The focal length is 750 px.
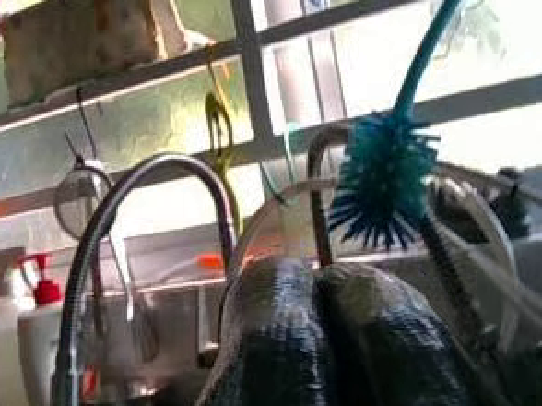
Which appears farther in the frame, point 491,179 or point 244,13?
point 244,13

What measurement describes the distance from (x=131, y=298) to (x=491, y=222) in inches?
15.06

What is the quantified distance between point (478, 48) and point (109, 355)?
19.23 inches

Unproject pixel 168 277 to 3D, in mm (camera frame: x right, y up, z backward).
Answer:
(-114, -84, -807)

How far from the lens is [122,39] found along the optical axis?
0.794 metres

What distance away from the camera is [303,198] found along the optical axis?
65.3cm

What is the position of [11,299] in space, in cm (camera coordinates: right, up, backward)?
(-29.3, -11.0, -81.3)

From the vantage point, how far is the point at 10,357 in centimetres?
80.3

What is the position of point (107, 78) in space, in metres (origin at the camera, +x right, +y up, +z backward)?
(-0.180, 0.136, -0.808)

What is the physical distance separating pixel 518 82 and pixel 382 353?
23.83 inches

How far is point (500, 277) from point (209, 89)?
0.358 meters

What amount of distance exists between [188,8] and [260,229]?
0.873ft

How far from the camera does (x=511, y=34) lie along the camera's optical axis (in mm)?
633

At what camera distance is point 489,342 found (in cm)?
44.3

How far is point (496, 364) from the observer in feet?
1.440

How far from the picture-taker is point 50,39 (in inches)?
32.87

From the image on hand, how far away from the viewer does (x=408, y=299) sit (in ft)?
0.260

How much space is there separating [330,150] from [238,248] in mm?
126

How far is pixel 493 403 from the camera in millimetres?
64
